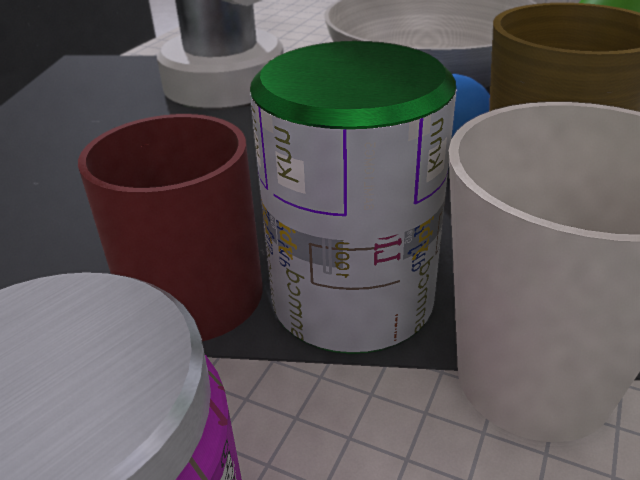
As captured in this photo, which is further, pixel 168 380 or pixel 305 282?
pixel 305 282

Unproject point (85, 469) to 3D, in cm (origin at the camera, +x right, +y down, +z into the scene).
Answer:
(-3.8, 3.8, 9.9)

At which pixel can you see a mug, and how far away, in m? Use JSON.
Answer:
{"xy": [181, 220], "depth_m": 0.227}

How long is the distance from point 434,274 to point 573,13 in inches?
5.21

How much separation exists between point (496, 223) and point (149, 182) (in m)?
0.173

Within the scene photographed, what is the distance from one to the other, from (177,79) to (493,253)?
0.340m

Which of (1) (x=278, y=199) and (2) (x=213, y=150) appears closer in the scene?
(1) (x=278, y=199)

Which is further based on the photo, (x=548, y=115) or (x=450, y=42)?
(x=450, y=42)

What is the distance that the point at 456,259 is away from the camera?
0.202 meters

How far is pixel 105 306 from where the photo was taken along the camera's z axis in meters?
0.132

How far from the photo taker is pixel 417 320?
253 millimetres

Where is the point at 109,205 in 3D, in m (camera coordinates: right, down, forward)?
(-0.078, -0.013, 0.225)

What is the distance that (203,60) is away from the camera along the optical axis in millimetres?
448

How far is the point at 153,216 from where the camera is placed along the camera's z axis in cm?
22.3

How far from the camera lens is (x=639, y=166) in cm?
21.1

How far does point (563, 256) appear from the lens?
15.8 cm

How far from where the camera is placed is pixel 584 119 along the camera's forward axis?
0.215m

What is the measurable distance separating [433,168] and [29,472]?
15.6 centimetres
